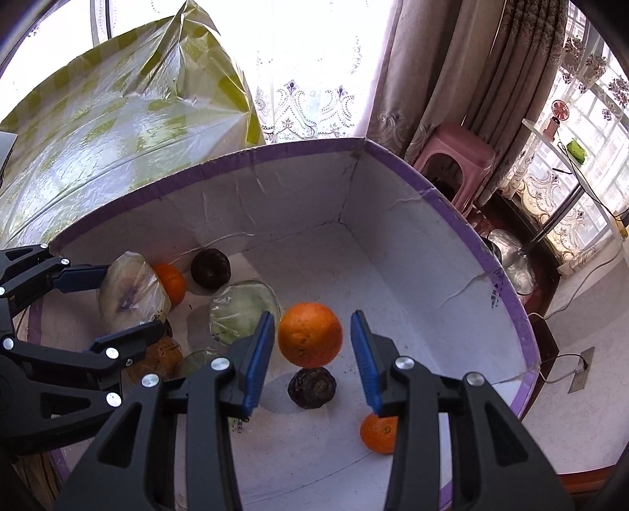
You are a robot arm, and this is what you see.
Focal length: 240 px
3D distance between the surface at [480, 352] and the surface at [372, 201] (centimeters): 17.3
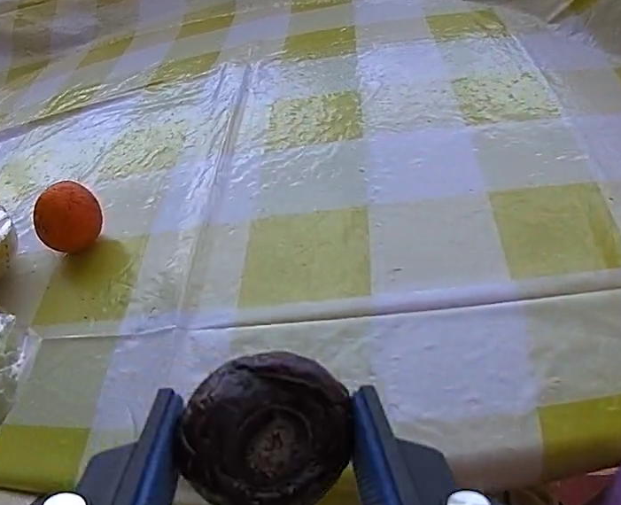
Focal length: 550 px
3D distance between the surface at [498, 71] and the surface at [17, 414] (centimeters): 33.5
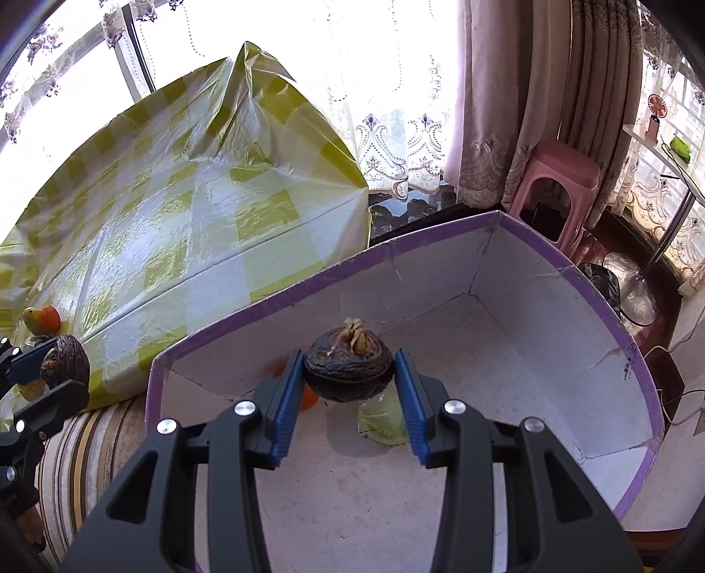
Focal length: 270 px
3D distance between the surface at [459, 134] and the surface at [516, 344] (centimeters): 90.3
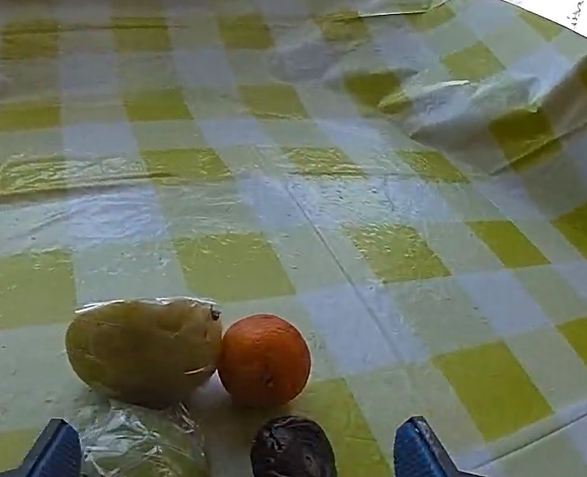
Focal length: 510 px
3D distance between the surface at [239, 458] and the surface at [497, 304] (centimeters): 20.1
